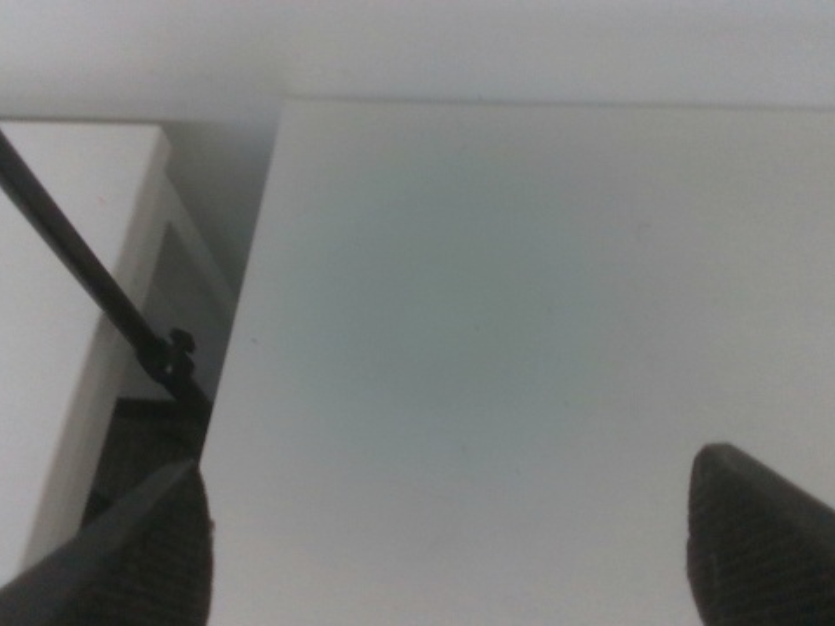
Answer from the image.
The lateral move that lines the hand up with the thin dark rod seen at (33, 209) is 24 centimetres to the left.
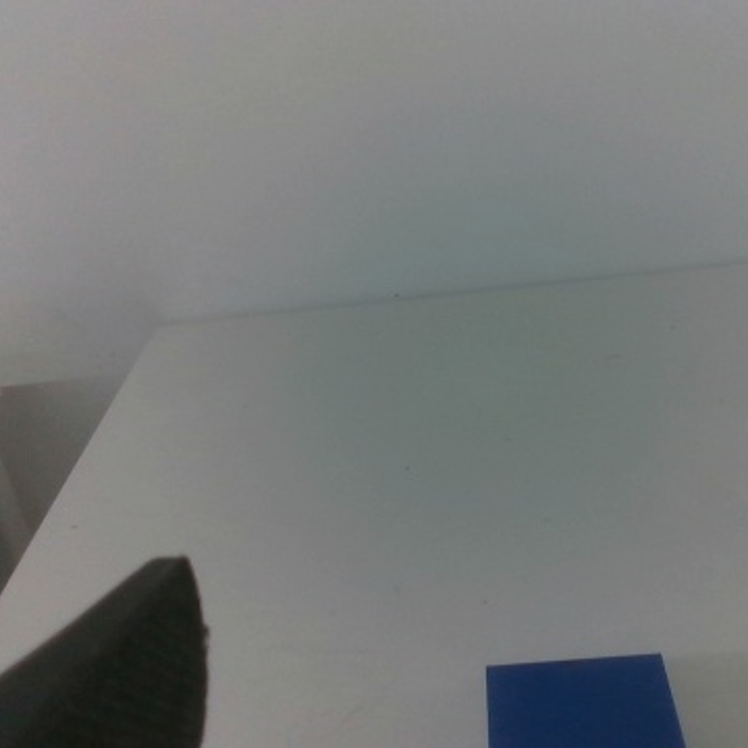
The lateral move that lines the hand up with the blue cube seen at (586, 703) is 3 centimetres to the right.
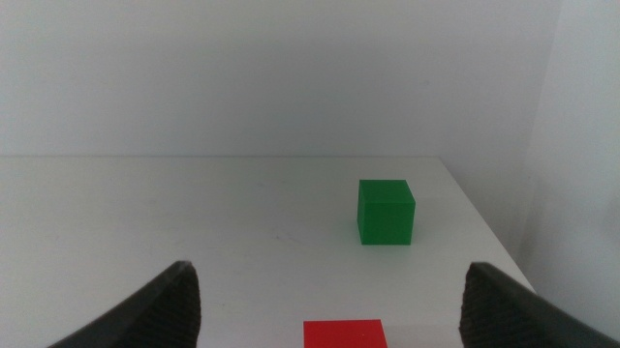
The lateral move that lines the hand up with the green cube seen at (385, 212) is 7 centimetres to the right.
